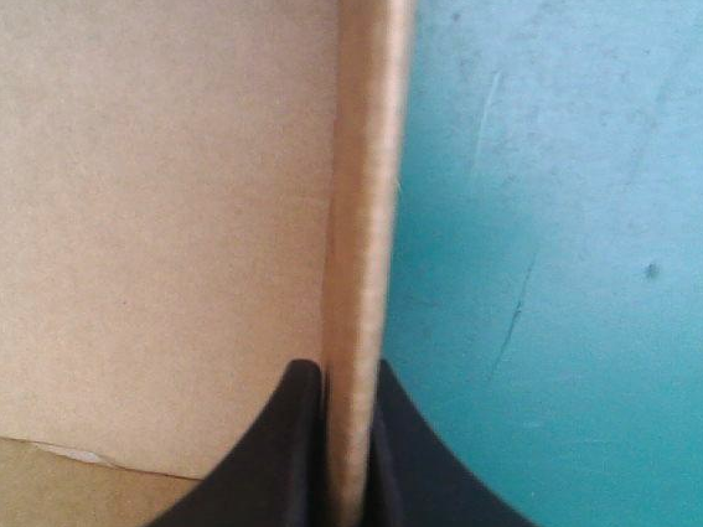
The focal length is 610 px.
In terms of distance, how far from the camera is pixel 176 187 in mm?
174

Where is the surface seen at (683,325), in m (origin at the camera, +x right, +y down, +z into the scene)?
(0.094, 0.017, 0.178)

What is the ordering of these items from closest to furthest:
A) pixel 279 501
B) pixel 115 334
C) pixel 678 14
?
pixel 279 501 → pixel 678 14 → pixel 115 334

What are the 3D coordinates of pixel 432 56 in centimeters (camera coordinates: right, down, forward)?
(2.1, -5.5, 16.1)

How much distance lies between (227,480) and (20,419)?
0.510 ft

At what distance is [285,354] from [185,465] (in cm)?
5.2

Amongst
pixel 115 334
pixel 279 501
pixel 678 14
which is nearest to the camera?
pixel 279 501

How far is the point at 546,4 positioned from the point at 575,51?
14 mm

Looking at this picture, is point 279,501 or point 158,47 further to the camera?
point 158,47

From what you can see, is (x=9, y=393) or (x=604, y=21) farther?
(x=9, y=393)

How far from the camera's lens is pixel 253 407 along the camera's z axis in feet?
0.629

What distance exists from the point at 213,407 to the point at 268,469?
118mm

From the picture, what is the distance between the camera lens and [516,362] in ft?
0.608

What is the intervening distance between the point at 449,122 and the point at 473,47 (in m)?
0.020

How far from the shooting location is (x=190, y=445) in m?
0.197

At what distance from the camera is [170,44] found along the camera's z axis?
163mm

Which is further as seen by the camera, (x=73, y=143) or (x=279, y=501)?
(x=73, y=143)

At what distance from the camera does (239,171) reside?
0.172 meters

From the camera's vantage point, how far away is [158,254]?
0.181 meters

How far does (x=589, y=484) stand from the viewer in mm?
195

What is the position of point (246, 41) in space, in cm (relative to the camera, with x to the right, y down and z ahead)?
(-2.8, -5.9, 16.1)

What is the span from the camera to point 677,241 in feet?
0.562

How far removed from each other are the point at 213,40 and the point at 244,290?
2.79 inches
